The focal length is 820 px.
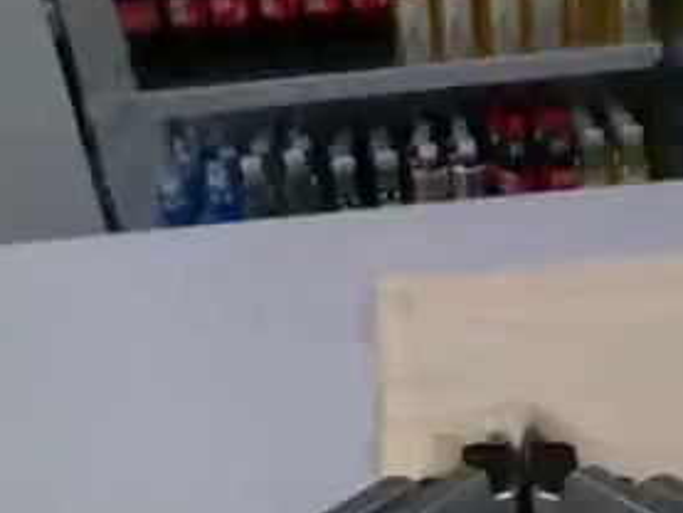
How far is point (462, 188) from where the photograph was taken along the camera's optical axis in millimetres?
1394

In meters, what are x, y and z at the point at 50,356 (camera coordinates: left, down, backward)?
(0.167, 0.058, -0.506)

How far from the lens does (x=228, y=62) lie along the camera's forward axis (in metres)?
1.357

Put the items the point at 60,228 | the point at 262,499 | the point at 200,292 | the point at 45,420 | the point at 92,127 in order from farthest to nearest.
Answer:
the point at 60,228
the point at 92,127
the point at 200,292
the point at 45,420
the point at 262,499

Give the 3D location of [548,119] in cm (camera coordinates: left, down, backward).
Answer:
(-36.0, -23.7, -137.4)

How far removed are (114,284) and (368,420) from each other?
0.821ft

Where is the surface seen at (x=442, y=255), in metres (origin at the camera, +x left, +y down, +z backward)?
(-0.070, -0.001, -0.548)

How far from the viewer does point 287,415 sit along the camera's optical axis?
41.6cm

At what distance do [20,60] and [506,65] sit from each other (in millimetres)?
1183

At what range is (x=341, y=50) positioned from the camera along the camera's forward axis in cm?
134.9

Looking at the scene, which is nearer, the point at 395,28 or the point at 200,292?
the point at 200,292

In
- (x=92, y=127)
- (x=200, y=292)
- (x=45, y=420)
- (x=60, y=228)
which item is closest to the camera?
(x=45, y=420)

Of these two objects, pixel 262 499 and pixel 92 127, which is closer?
pixel 262 499

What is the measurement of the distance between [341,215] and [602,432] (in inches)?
12.17

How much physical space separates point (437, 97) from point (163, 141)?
0.522 m

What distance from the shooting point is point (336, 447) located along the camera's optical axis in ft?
1.271

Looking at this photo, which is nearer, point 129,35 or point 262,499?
point 262,499

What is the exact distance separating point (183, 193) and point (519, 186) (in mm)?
570

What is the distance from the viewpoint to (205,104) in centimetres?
133.6

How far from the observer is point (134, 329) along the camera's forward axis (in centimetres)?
51.9

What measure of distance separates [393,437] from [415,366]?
0.196 ft

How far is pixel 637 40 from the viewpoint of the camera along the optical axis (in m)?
1.289

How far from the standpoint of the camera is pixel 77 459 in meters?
0.411
